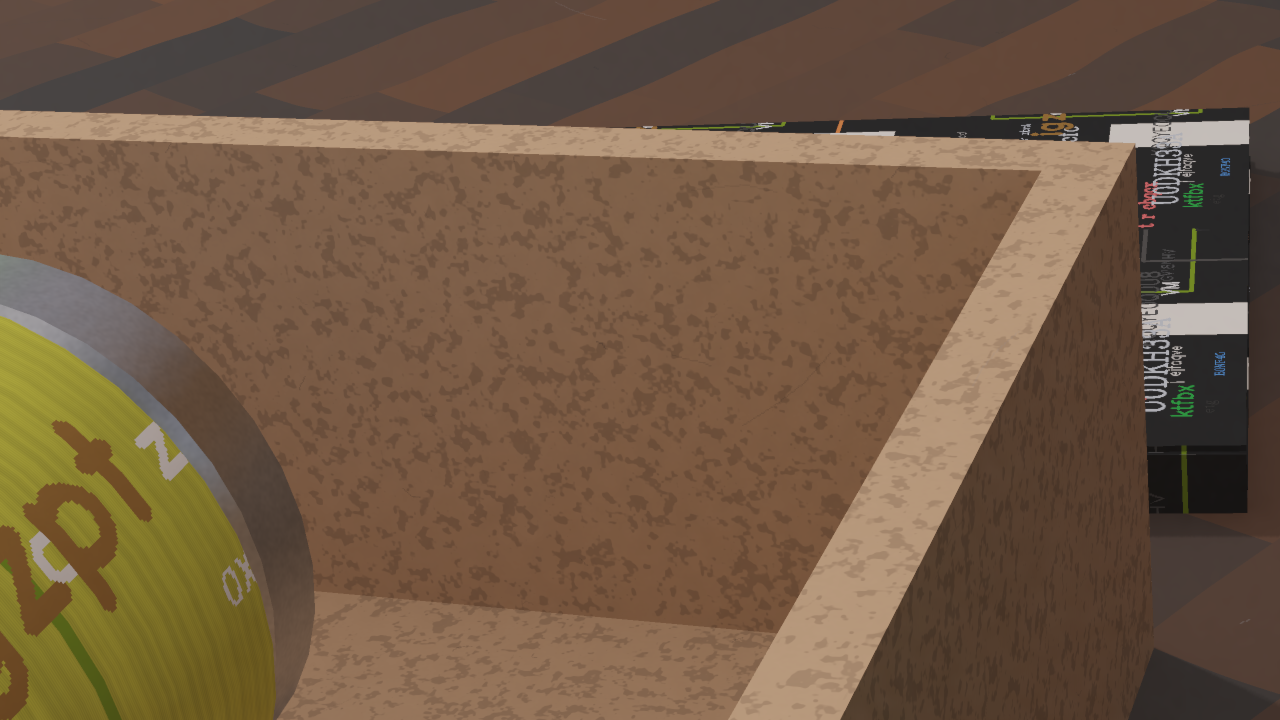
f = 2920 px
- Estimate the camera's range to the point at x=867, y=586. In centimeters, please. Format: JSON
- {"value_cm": 27.9}
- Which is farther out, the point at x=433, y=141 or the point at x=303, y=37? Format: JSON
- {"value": "point at x=303, y=37"}
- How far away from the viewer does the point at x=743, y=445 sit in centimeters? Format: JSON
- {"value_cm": 40.0}
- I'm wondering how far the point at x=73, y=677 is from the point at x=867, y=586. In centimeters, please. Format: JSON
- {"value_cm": 8.6}
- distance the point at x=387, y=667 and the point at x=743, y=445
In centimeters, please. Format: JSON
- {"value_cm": 6.1}
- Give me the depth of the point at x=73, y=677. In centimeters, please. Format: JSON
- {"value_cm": 30.6}
